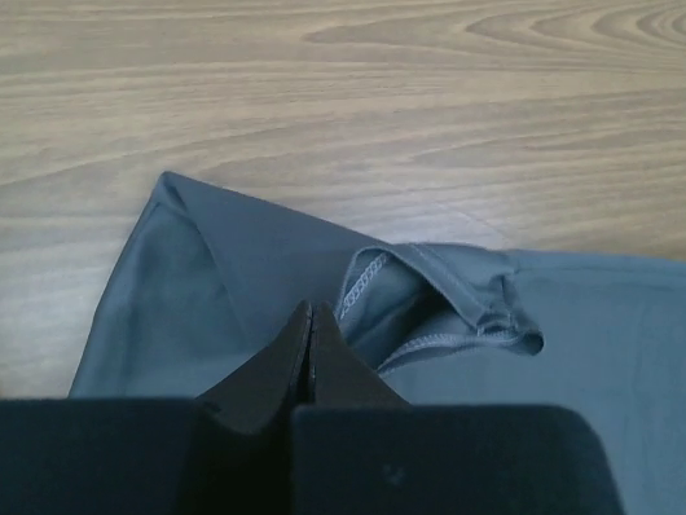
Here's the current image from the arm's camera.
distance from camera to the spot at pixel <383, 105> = 277 mm.
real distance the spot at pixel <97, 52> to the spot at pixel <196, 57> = 46 mm.
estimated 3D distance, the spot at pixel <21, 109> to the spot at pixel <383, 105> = 178 mm.
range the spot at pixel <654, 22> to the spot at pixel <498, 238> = 187 mm.
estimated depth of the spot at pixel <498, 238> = 295 mm.
